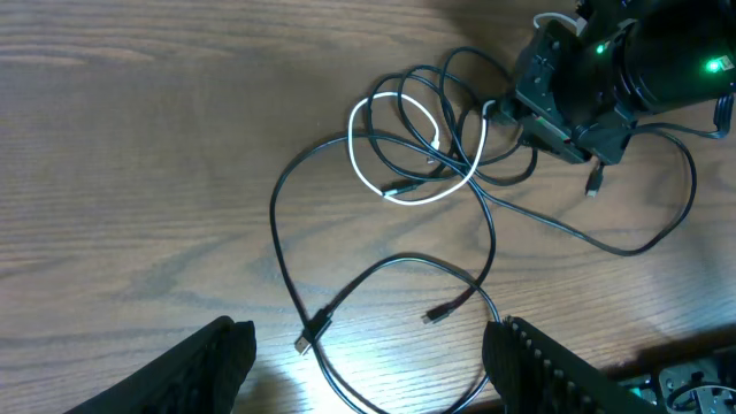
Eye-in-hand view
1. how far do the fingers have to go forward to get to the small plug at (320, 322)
About 19.4 cm.
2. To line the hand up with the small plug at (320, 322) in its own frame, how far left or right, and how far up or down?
Left by 4.7 cm and down by 17.6 cm.
